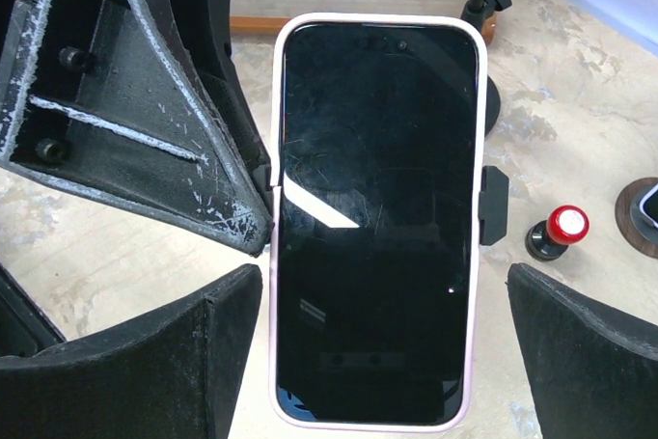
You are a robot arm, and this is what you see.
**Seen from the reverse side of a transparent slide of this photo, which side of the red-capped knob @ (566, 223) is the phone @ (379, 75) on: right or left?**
Right

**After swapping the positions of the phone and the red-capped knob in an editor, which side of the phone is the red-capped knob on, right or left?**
Left

